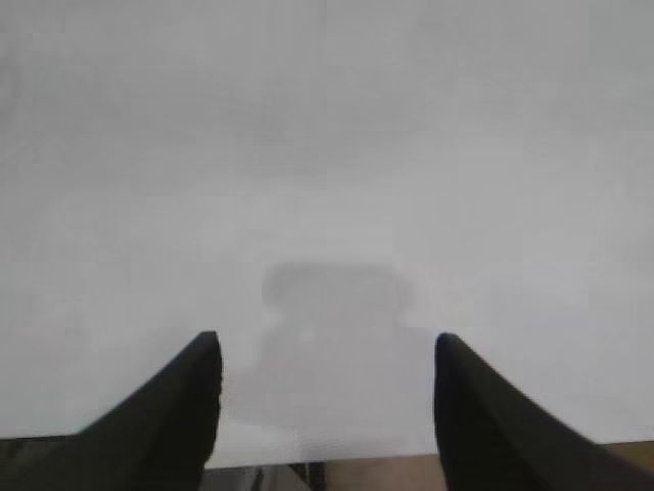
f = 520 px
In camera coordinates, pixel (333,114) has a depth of 29.6 centimetres.
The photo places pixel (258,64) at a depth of 30.0 centimetres.
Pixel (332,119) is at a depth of 29.6 centimetres.
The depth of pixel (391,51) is 30.0 centimetres.
